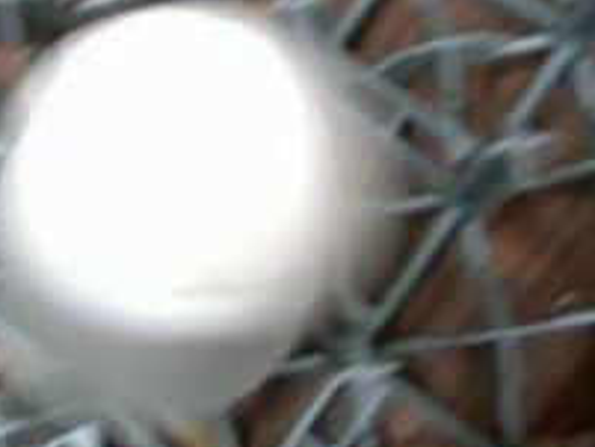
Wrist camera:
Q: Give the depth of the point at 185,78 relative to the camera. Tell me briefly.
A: 16.4 cm.
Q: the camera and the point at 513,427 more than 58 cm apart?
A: no
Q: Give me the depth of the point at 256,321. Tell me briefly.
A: 16.6 cm or so.
